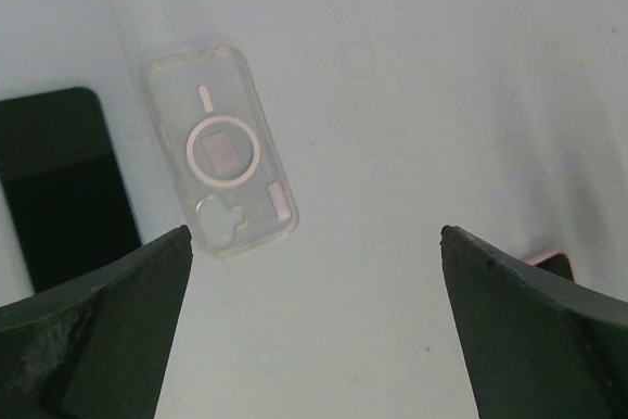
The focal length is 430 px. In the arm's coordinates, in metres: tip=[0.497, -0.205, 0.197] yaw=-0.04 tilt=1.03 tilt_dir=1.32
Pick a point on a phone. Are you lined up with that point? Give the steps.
Phone: pixel (50, 144)
Going straight down, the gripper lands at: (241, 232)
Error right in the image ≈ -0.126 m
Error up in the image ≈ 0.058 m
Image right, in the arm's axes = (cos(yaw), sin(yaw)) = (cos(-0.04), sin(-0.04)) = (0.999, -0.040)
Image up, in the arm's axes = (-sin(yaw), cos(yaw)) = (0.040, 0.999)
Move = error right × image right + error up × image up = -0.126 × (0.999, -0.040) + 0.058 × (0.040, 0.999) = (-0.124, 0.063) m
New position = tip + move = (0.497, -0.205) + (-0.124, 0.063) = (0.373, -0.142) m
Distance to move = √((-0.124)² + 0.063²) = 0.139 m
Lined up (within 0.02 m)? 0.139 ≥ 0.02, so no
